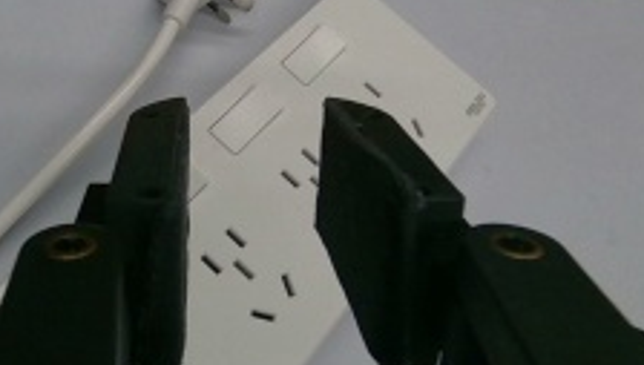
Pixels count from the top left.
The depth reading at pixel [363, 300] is 9.4 cm.
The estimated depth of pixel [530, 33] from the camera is 34.1 cm.
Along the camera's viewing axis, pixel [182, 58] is 25.6 cm out.
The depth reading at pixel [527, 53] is 33.5 cm.
